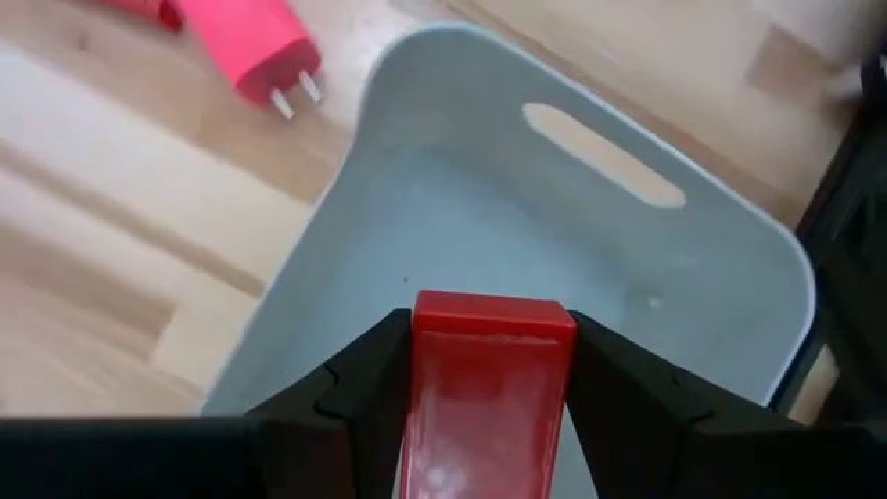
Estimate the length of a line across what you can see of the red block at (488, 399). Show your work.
Actual size ≈ 3.1 cm
Edges: (409, 393), (563, 406)
Size in the image = sqrt((563 - 409)^2 + (406 - 393)^2) = 155 px
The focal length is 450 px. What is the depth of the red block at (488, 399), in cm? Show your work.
Depth = focal length * actual size / size in the image = 450 * 3.1 / 155 = 9.0 cm
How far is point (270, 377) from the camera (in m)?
0.18
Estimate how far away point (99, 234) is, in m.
0.18
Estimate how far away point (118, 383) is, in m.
0.18
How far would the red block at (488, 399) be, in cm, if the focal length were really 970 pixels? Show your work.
Depth = focal length * actual size / size in the image = 970 * 3.1 / 155 = 19.4 cm
